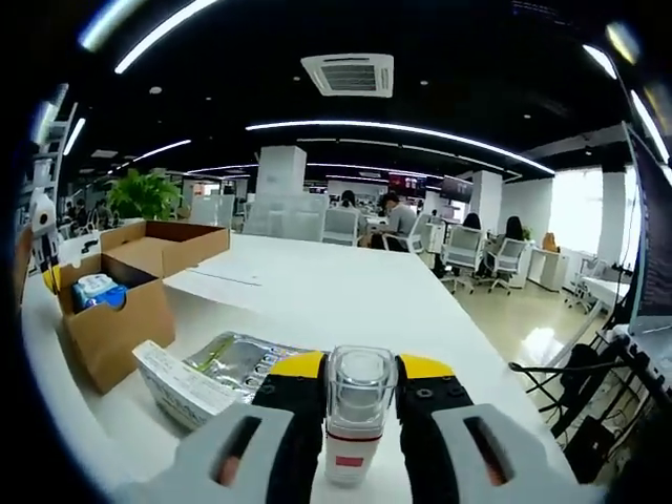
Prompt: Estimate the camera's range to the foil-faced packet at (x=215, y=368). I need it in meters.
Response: 0.19 m from the camera.

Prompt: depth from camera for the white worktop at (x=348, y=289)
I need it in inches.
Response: It's roughly 20 in from the lens.

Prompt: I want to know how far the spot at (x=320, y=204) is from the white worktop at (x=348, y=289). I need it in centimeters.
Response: ~73 cm

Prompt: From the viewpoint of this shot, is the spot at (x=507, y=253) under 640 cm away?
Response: Yes

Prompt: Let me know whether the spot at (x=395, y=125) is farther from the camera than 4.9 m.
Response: No

